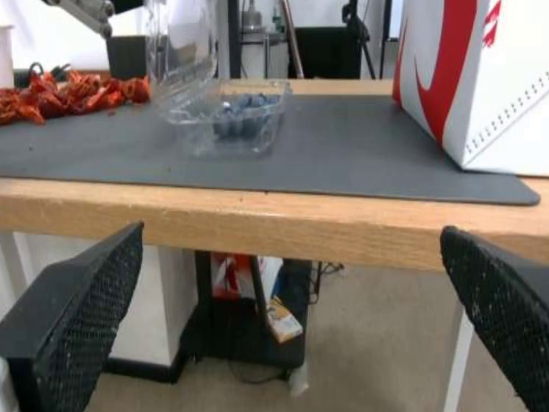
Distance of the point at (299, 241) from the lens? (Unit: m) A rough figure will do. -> 0.22
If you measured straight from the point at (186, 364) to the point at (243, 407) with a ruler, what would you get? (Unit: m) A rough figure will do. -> 0.27
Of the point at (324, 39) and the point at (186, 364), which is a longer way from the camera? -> point at (324, 39)
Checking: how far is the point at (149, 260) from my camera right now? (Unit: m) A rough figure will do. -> 1.10
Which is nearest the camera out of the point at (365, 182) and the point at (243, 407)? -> point at (365, 182)
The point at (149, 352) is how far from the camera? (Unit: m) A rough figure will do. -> 1.20
